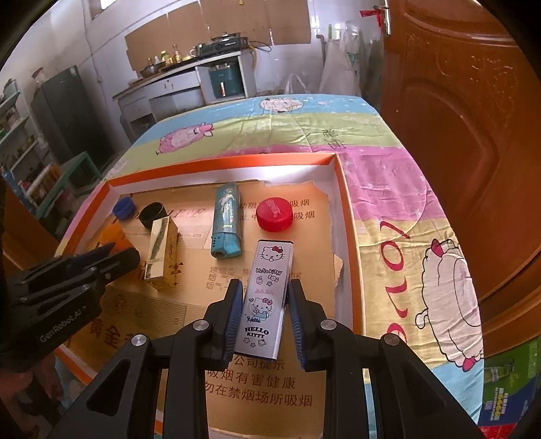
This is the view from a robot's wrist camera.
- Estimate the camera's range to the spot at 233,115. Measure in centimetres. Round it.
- Depth: 36 cm.
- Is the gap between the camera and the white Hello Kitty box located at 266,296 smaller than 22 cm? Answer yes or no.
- Yes.
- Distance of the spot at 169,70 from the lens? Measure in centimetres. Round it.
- I'd estimate 108 cm.
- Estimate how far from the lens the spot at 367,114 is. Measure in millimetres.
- Approximately 312 mm.
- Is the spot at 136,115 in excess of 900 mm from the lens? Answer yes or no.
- Yes.
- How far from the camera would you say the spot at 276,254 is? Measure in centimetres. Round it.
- Roughly 14 cm.
